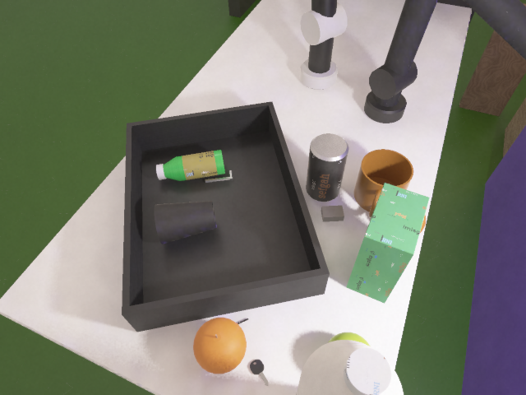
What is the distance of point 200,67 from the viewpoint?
219.8 centimetres

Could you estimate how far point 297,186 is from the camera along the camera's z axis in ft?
2.164

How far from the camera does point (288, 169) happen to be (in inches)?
26.93

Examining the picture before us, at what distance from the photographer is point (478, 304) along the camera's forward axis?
1.255m

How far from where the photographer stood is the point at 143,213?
0.722 m

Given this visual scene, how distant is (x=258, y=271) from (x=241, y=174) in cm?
21.6

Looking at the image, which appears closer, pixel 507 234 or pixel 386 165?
pixel 386 165

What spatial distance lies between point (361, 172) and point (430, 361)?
855mm

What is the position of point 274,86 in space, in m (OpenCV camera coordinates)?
(0.028, -0.274, 0.947)

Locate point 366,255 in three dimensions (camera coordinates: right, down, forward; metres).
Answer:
(0.143, 0.080, 0.527)

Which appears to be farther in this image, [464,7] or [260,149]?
[464,7]

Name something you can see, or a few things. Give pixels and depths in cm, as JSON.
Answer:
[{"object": "can", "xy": [326, 166], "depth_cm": 64.7}, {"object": "bottle", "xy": [192, 166], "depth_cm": 73.4}]

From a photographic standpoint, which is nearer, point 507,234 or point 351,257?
point 351,257

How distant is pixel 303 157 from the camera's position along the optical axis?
0.801 meters

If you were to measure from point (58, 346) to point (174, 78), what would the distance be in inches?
57.46

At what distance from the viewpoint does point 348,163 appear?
2.587 feet

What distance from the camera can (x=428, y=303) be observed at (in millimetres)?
1326

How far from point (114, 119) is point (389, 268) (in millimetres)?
1765
